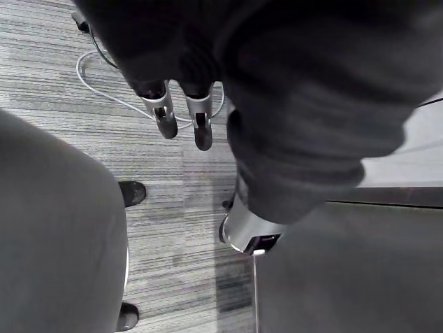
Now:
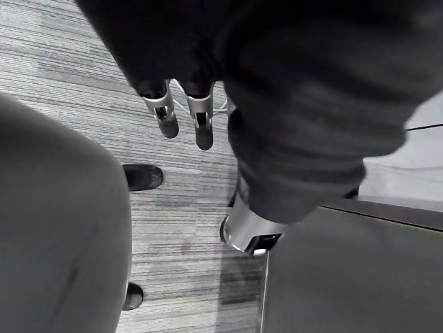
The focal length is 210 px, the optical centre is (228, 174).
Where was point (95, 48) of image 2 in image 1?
[65, 74]
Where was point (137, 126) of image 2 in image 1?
[114, 145]
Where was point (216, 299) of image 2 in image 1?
[215, 308]
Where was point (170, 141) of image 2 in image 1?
[150, 155]
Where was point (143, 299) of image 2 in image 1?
[139, 318]
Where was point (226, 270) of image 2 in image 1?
[220, 277]
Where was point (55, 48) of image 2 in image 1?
[25, 79]
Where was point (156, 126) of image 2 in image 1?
[134, 143]
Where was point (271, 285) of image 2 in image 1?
[260, 284]
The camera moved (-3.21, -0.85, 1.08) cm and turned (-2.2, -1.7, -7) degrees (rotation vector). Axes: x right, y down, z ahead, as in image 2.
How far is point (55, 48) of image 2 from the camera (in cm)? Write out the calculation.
Same point in image 1: (25, 79)
Lens distortion: small
Without the rotation = (25, 79) rotated by (2.2, 1.7, 7) degrees = (46, 48)
Shift in x = 46 - 55 = -9 px, too small to triangulate
Estimated depth ~ 45.6 cm
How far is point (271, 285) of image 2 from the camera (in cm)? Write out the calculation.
Same point in image 1: (260, 284)
Lens distortion: small
Without the rotation = (260, 284) rotated by (2.2, 1.7, 7) degrees = (253, 278)
Shift in x = 253 - 271 = -18 px
Pixels from centre = 253 - 228 = 25 px
Depth = (focal length * move right - pixels from centre * move ahead) / shift = (210 * (-3.21) - 25 * 1.08) / (-18) = (-674.1 - 27) / (-18) = -701.1 / (-18) = 39.0 cm
